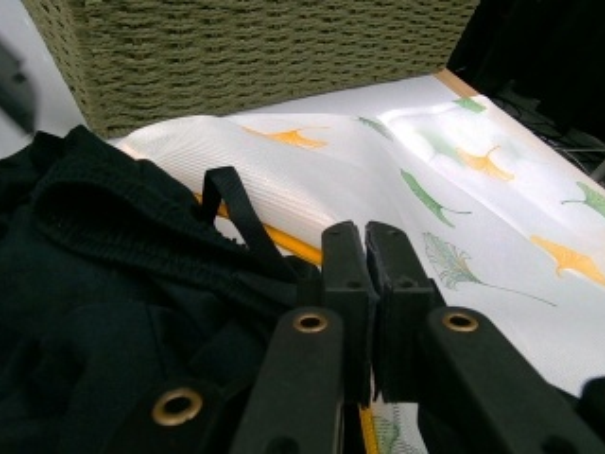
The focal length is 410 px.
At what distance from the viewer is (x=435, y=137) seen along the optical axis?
37.4 centimetres

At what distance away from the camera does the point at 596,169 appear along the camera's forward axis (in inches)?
58.93

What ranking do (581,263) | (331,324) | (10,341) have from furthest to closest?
(581,263) > (10,341) > (331,324)

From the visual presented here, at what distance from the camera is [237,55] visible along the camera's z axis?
30.7cm

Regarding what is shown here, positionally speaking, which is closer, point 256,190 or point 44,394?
point 44,394

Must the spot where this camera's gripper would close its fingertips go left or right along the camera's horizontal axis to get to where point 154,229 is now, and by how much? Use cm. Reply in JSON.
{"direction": "left", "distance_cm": 6.5}

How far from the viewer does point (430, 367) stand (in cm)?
6.8

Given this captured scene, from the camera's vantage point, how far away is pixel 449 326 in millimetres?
67

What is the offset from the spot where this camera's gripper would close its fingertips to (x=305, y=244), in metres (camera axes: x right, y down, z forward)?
(-0.014, 0.001, 0.055)

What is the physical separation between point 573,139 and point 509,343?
77.22 inches

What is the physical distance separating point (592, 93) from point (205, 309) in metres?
1.961

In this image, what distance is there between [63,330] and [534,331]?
263 mm

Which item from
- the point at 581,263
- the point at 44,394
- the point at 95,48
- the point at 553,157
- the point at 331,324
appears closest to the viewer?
the point at 331,324

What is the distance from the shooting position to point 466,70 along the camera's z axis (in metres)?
1.616

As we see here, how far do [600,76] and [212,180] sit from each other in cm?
191.8

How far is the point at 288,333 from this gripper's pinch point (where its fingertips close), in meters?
0.049

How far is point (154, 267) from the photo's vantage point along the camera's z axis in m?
0.133

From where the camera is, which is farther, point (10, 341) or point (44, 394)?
point (10, 341)

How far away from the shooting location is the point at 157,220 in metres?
0.133

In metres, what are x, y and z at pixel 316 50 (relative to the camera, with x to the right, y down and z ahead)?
(0.012, -0.149, 0.345)

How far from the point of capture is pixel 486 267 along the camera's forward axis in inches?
11.29

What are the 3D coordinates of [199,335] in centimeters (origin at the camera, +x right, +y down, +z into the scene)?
(-3.1, 3.3, 12.7)

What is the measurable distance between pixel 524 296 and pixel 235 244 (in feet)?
0.741

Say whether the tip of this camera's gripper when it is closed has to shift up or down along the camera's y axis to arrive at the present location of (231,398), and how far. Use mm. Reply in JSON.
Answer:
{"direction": "down", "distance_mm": 18}

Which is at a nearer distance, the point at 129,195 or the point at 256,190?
the point at 129,195

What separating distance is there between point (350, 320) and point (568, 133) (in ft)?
6.524

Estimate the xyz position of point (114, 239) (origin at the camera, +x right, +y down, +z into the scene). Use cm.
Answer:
(-6.1, 0.4, 13.8)
